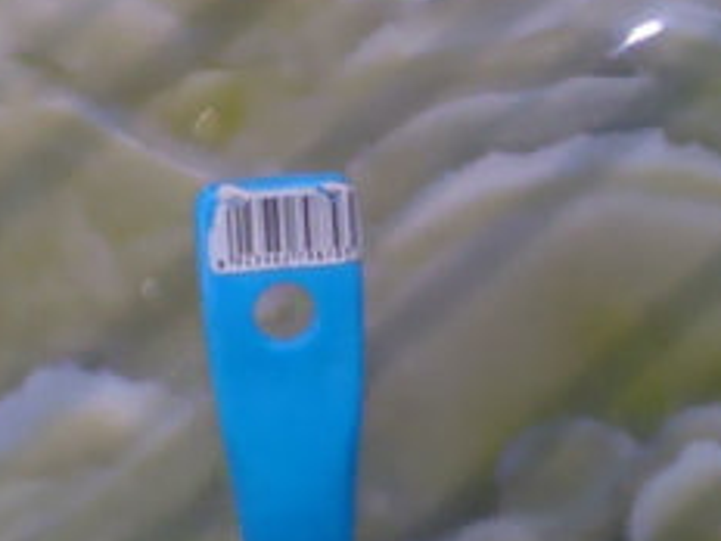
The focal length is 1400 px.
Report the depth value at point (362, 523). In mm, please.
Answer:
314 millimeters.
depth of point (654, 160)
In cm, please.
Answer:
32.6 centimeters.
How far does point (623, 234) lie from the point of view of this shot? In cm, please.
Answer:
32.4 centimeters.
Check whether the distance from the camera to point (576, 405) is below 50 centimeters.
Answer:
Yes.
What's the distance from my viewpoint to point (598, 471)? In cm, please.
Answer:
32.3 centimeters.
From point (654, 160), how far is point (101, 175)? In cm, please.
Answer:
12.6 centimeters.
